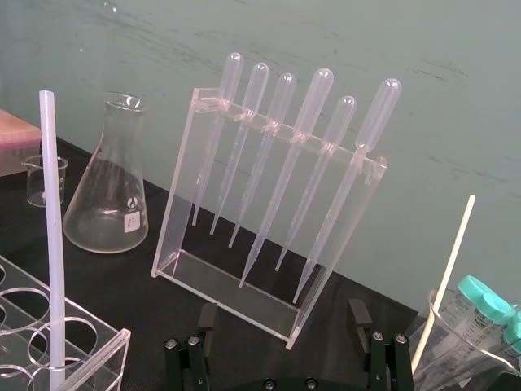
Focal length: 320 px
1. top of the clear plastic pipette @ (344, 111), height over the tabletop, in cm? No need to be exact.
About 22 cm
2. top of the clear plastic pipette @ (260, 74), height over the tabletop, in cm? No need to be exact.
About 21 cm
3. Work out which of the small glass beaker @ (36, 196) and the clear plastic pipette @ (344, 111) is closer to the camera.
The clear plastic pipette
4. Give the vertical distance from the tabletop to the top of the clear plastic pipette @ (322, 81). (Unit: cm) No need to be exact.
About 23 cm
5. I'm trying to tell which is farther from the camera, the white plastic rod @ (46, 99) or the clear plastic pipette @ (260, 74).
The clear plastic pipette
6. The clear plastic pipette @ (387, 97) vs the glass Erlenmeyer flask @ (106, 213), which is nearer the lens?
The clear plastic pipette
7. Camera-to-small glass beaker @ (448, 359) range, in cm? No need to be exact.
About 25 cm
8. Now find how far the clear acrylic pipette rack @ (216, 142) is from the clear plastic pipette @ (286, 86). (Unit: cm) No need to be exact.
About 8 cm
